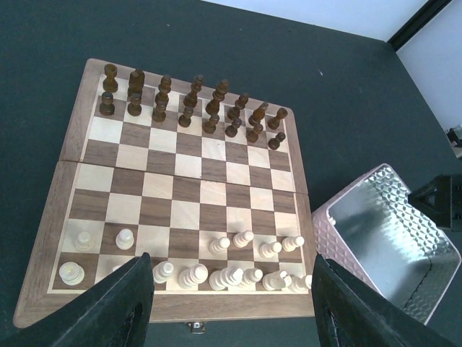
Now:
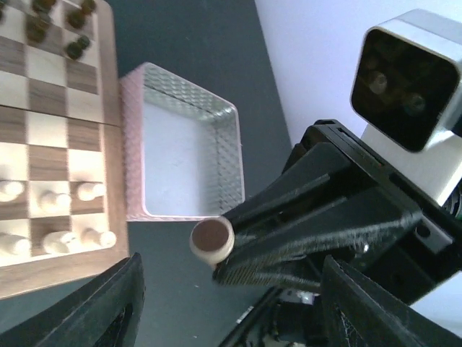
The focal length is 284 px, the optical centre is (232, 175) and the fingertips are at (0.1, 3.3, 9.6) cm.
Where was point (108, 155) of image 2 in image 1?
[301, 217]
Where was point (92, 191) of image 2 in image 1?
[293, 243]
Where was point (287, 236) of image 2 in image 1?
out of view
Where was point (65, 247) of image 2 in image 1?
[282, 282]
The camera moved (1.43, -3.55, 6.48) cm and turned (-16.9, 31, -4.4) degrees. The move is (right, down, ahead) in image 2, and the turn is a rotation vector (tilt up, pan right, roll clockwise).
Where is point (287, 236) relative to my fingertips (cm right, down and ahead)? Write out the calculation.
Same point in image 1: out of view, so can't triangulate
Estimated depth ≈ 11.0 cm
Right of the camera = (x - centre x) · depth / focal length = (287 - 232) · 11.0 / 284 = 2.1 cm
Down from the camera = (y - centre y) · depth / focal length = (236 - 175) · 11.0 / 284 = 2.4 cm
From the fingertips = (right, down, depth) - fingertips = (2.1, 2.4, 11.0) - (0.1, 3.3, 9.6) = (2.0, -0.9, 1.4) cm
Between the fingers? no
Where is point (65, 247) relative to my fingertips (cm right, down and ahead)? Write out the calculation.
Same point in image 1: (282, 282)
Lens distortion: small
Corrected for the turn = (282, 282) rotated by (16.9, -31, 4.4) degrees = (118, 193)
Shift in y = 193 - 247 = -54 px
Pixels from centre = 193 - 175 = 18 px
Depth = (focal length · move down - pixels from centre · move ahead) / shift = (284 · (-3.55) - 18 · 6.48) / (-54) = (-1008.2 - 116.64) / (-54) = -1124.84 / (-54) = 20.8 cm
Right of the camera = (x - centre x) · depth / focal length = (65 - 232) · 20.8 / 284 = -12.2 cm
Down from the camera = (y - centre y) · depth / focal length = (247 - 175) · 20.8 / 284 = 5.3 cm
From the fingertips = (right, down, depth) - fingertips = (-12.2, 5.3, 20.8) - (0.1, 3.3, 9.6) = (-12.3, 2.0, 11.2) cm
Between the fingers? no
